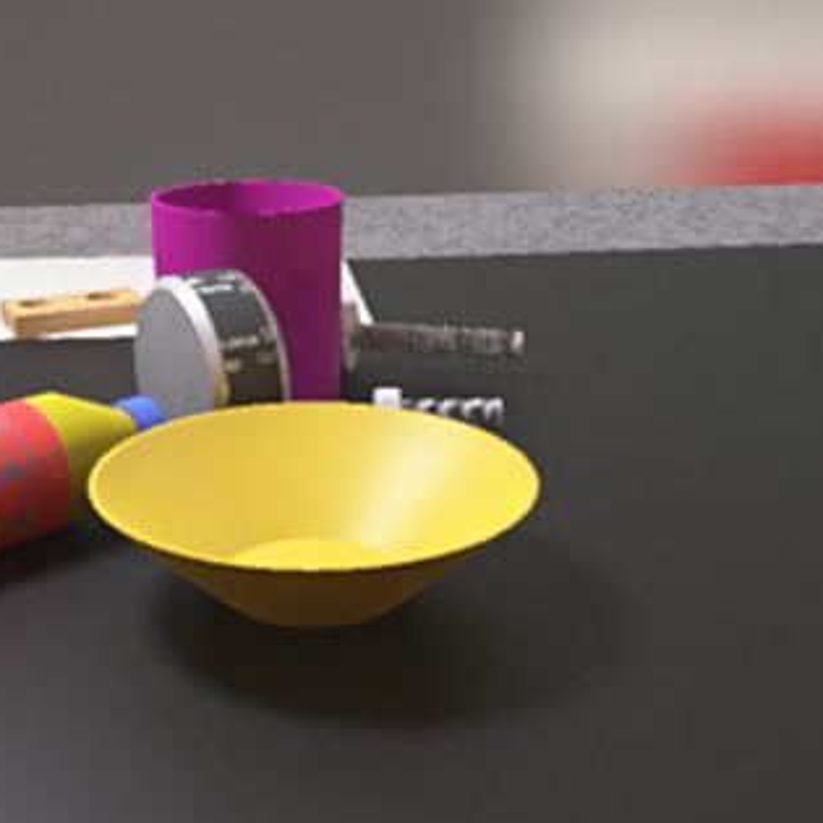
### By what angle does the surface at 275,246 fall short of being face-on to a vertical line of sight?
Around 90 degrees.

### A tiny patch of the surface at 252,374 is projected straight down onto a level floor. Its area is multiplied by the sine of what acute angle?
Around 14 degrees.

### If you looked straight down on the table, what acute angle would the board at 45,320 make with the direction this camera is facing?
Around 61 degrees.

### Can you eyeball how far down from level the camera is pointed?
Around 19 degrees.

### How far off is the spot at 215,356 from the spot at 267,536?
Around 3.0 inches.

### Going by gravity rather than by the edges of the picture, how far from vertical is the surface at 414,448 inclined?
Around 45 degrees.

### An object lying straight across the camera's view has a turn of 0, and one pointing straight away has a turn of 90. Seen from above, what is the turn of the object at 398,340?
Around 11 degrees.

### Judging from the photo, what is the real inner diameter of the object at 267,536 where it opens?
Around 5.9 inches.

